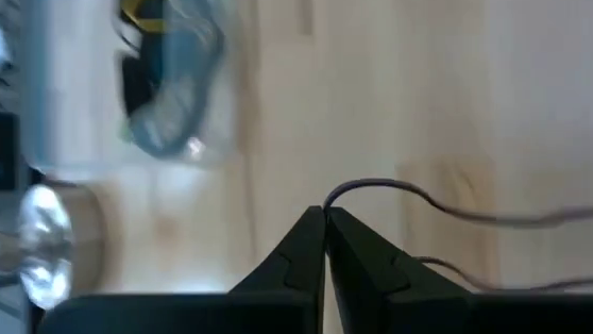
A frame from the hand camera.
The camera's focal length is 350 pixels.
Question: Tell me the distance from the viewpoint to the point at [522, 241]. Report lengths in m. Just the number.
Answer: 0.146

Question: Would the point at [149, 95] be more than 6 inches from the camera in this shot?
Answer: yes

